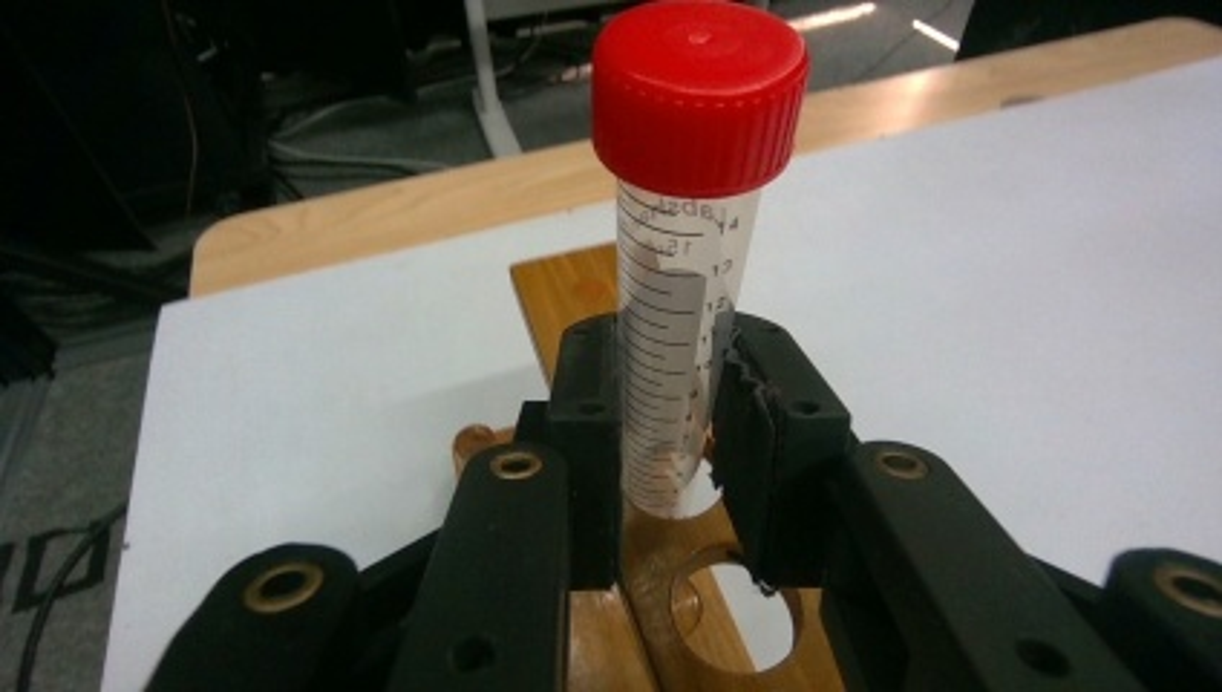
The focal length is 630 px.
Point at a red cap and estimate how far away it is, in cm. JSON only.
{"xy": [701, 64], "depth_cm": 6.0}
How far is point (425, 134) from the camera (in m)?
1.615
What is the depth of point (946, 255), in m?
0.303
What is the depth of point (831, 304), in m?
0.281
